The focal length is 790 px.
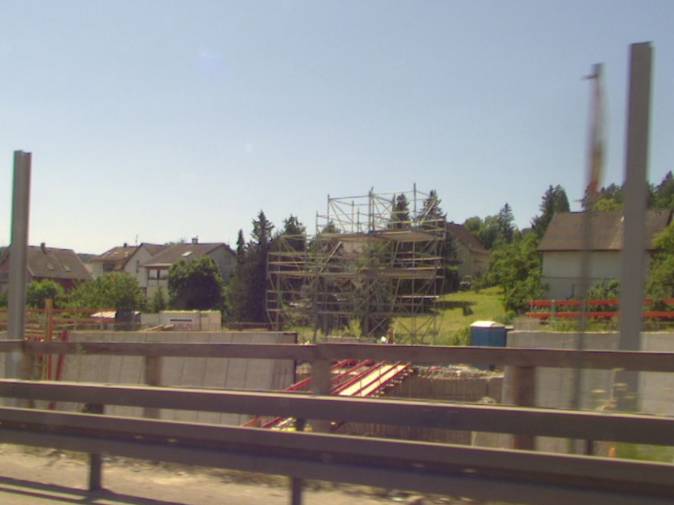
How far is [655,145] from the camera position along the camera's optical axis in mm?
9390

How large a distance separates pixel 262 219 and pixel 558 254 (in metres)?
32.2

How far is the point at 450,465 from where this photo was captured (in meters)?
30.3

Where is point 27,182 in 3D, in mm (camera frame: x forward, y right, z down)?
(13868, -5563, -1206)

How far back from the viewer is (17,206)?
13.6m

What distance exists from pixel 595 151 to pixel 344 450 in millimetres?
22514

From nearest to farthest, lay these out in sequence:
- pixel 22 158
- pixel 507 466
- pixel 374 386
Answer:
pixel 22 158 → pixel 507 466 → pixel 374 386

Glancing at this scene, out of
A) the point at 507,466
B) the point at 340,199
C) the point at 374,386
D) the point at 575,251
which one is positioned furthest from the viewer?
the point at 575,251

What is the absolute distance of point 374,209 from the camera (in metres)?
42.4

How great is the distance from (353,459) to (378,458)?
3348 millimetres

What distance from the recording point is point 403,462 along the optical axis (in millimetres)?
27385

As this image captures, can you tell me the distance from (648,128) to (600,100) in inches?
174

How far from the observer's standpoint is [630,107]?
919 centimetres

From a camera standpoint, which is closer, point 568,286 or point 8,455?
point 8,455

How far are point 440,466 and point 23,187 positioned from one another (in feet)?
68.6

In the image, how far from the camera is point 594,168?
5.09 metres

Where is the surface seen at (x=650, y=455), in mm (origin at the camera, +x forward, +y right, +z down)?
(5637, 2156, 1357)

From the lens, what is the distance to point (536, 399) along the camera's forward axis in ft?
21.8

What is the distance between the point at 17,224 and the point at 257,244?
53.5m

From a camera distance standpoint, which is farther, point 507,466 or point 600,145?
point 507,466

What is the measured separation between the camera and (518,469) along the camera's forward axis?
924 inches

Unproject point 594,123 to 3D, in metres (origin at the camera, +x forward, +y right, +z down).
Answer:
(5.15, 1.58, -0.75)

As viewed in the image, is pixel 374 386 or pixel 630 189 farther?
pixel 374 386
